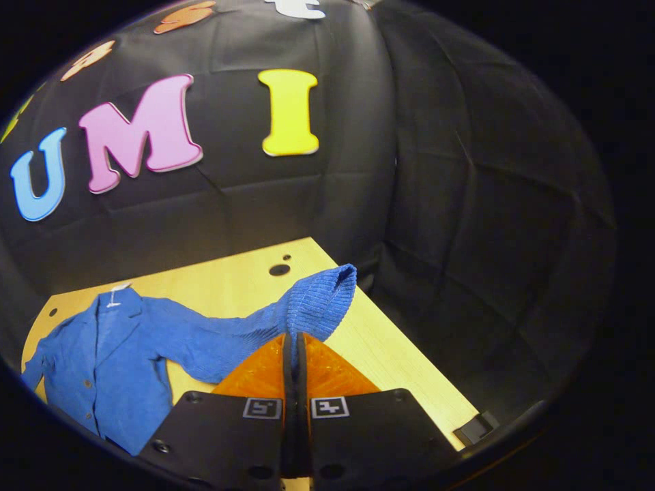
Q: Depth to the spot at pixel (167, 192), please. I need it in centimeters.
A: 45.3 cm
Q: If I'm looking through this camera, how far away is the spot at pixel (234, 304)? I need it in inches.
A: 16.9 in
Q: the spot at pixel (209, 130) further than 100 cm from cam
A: No
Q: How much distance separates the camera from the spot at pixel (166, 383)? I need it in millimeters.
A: 206 mm
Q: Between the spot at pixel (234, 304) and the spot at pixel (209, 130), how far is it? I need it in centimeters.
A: 48.9 cm
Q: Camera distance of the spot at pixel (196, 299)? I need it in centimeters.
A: 43.6 cm
